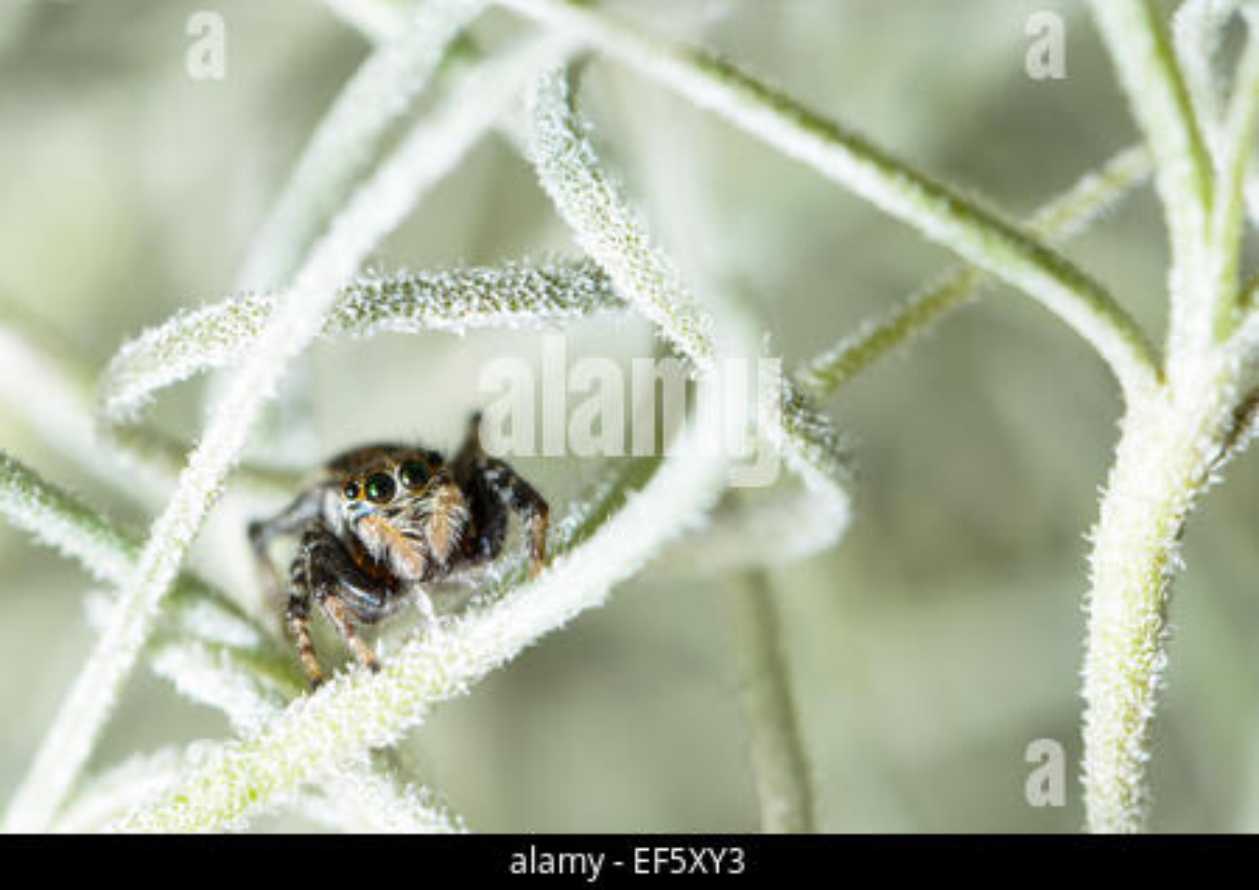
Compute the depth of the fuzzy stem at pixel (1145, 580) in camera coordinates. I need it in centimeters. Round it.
The depth is 4 centimeters.

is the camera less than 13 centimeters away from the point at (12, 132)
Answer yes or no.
Yes.

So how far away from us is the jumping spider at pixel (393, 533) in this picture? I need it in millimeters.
Looks like 46 millimeters.

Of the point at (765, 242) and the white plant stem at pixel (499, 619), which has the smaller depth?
The white plant stem at pixel (499, 619), by the look of it.

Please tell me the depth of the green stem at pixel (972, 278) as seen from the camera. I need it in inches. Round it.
2 inches from the camera.

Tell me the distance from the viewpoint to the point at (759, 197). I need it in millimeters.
I'd say 68 millimeters.

